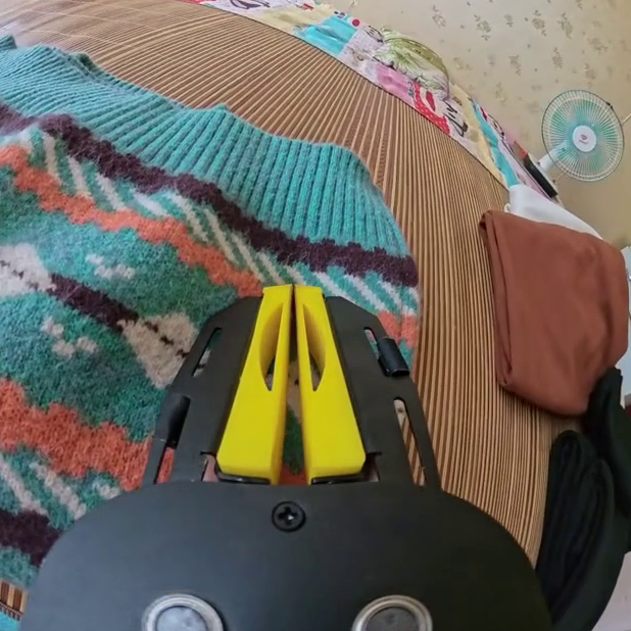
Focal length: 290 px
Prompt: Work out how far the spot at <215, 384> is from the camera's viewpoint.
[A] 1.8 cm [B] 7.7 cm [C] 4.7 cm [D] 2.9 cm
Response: [B] 7.7 cm

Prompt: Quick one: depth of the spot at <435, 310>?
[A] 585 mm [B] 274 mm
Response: [B] 274 mm

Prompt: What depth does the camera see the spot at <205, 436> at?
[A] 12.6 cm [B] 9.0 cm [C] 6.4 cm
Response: [C] 6.4 cm

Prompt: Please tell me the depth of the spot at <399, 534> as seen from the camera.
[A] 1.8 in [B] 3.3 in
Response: [A] 1.8 in

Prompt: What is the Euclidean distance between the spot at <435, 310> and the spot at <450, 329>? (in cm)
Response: 2.6 cm

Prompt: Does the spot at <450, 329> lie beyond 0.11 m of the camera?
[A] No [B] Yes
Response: [B] Yes

